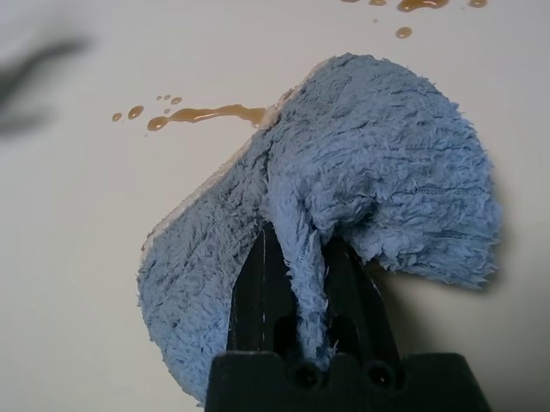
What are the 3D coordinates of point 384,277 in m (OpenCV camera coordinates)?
(0.040, 0.025, 0.118)

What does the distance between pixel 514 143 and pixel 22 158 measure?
0.300 m

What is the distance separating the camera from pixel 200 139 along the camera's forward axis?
0.588ft

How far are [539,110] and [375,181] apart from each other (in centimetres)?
7.9

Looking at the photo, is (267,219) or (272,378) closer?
(272,378)

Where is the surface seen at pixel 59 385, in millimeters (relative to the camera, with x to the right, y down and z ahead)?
(-93, 80, 148)

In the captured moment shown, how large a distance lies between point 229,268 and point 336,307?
0.038 m

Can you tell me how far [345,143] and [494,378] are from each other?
0.079 metres

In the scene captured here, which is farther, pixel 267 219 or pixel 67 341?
pixel 67 341

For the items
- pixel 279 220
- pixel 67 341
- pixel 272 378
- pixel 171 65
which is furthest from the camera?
pixel 171 65

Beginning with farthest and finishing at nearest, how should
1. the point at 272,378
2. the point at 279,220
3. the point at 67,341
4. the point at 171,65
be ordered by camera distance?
the point at 171,65 → the point at 67,341 → the point at 279,220 → the point at 272,378

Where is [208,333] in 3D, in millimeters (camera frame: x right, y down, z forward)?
(-18, 37, 98)

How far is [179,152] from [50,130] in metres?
0.141

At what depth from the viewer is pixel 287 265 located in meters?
0.091

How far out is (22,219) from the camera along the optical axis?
214mm

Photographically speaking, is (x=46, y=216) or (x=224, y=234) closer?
(x=224, y=234)

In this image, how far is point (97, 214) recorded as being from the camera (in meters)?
0.189

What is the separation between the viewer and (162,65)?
0.229 m

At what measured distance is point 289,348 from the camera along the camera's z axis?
8.1 cm

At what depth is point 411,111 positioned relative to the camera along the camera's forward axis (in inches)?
3.90

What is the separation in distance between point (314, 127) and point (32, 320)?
0.173 metres

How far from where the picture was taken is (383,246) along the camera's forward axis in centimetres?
10.1

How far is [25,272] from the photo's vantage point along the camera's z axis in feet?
0.623
